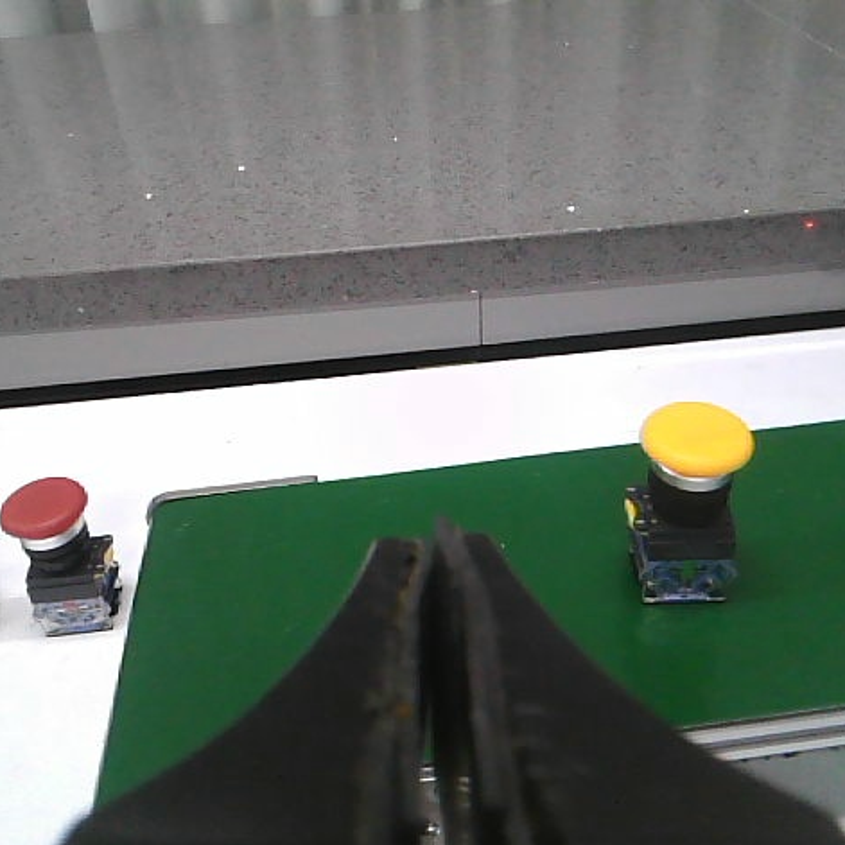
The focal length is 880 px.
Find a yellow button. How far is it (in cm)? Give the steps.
Location: (702, 440)
Edge pixels: (641, 439), (752, 439)
Apparent size = 752 − 641 = 111 px
Real size ≈ 3.9 cm
Depth = focal length × real size ÷ apparent size = 880 × 3.9 ÷ 111 = 30.9 cm
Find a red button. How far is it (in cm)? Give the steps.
Location: (43, 506)
Edge pixels: (2, 508), (83, 508)
Apparent size = 83 − 2 = 81 px
Real size ≈ 3.7 cm
Depth = focal length × real size ÷ apparent size = 880 × 3.7 ÷ 81 = 40.2 cm
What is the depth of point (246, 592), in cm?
36.4
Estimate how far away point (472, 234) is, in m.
0.56
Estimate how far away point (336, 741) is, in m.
0.07
